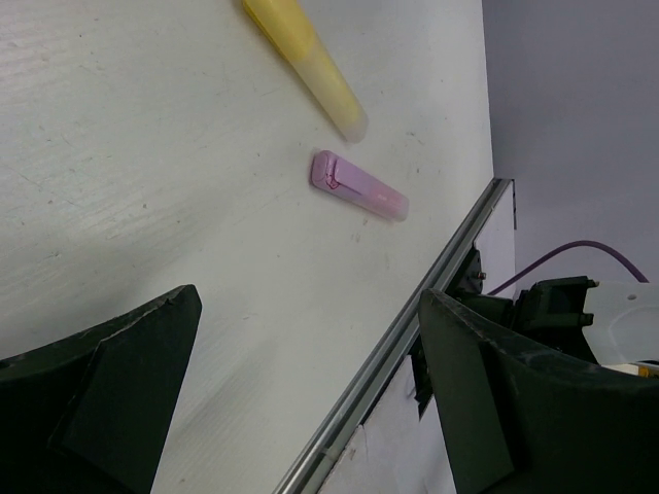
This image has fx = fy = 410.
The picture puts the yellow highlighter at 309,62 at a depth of 0.221 metres.
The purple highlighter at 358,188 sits 0.270 metres from the camera.
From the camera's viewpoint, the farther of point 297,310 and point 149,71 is point 297,310.
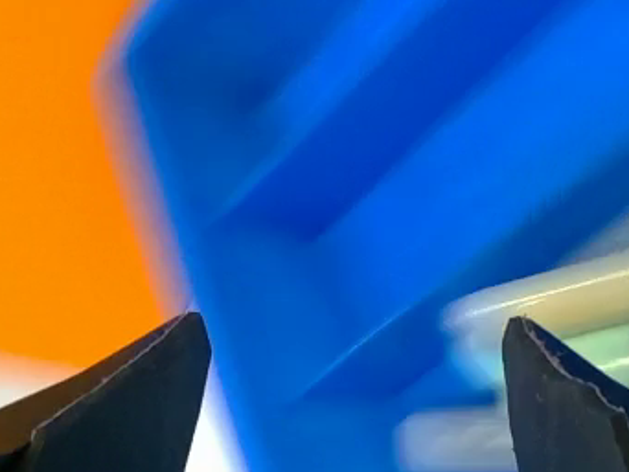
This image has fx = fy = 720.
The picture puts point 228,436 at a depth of 0.236 metres.
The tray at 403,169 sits 0.306 metres from the camera.
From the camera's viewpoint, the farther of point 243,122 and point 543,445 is point 243,122.
